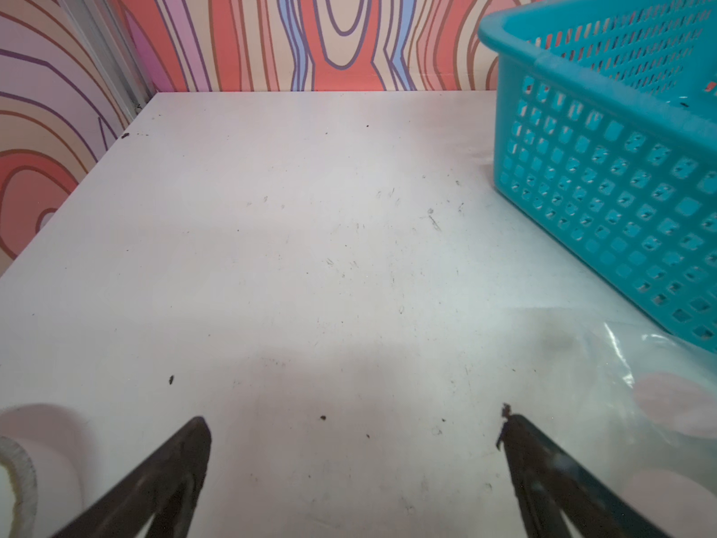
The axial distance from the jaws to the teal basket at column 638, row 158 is 8.5 centimetres.
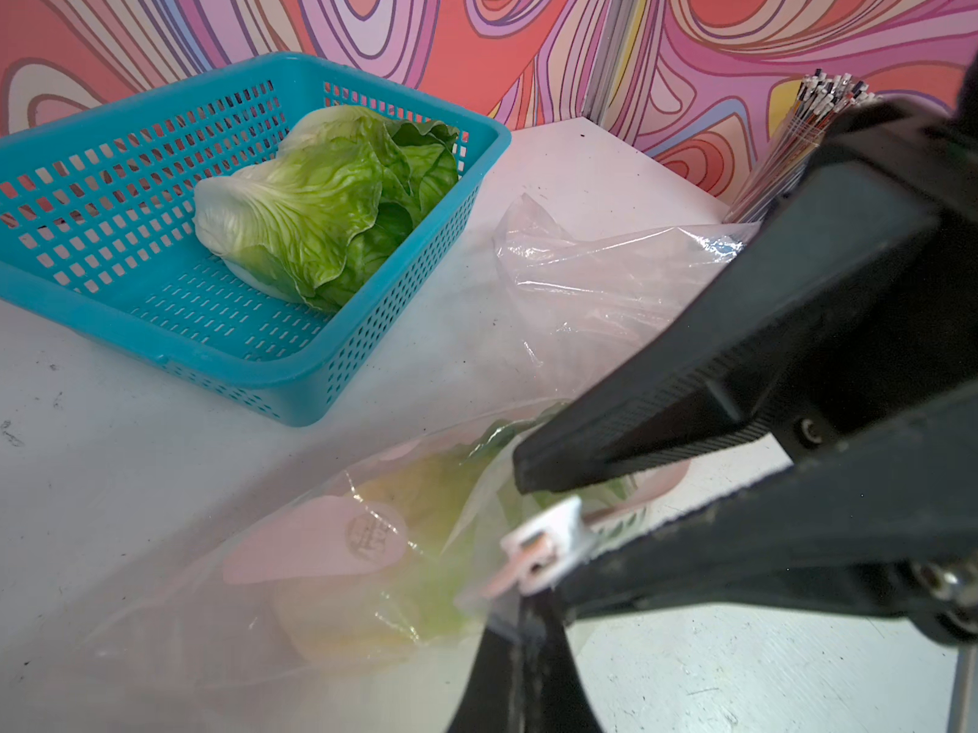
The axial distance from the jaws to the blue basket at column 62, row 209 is 23.2 centimetres.
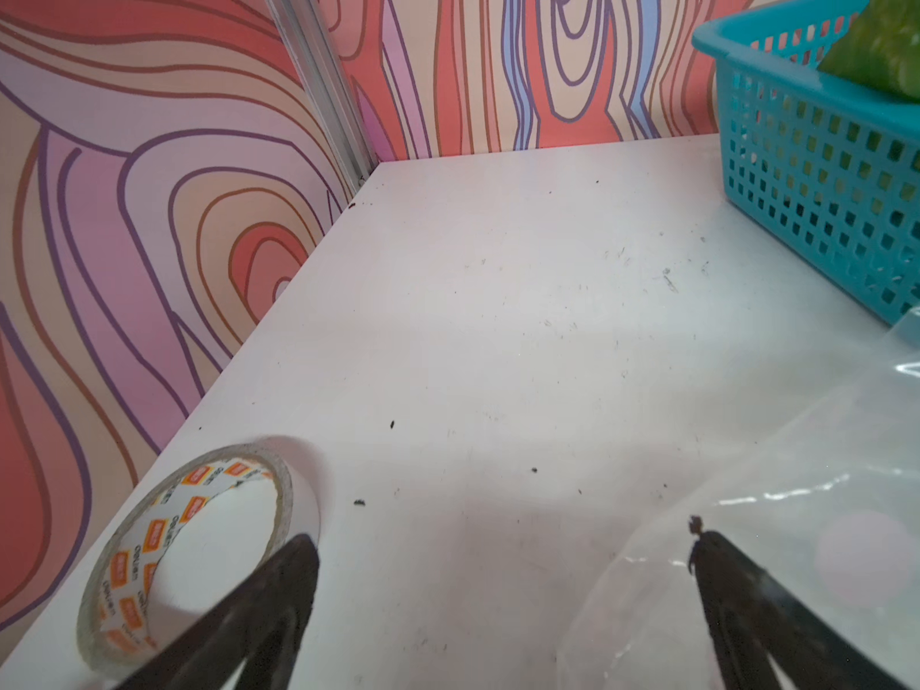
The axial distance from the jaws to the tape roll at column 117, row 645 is 2.3 centimetres.
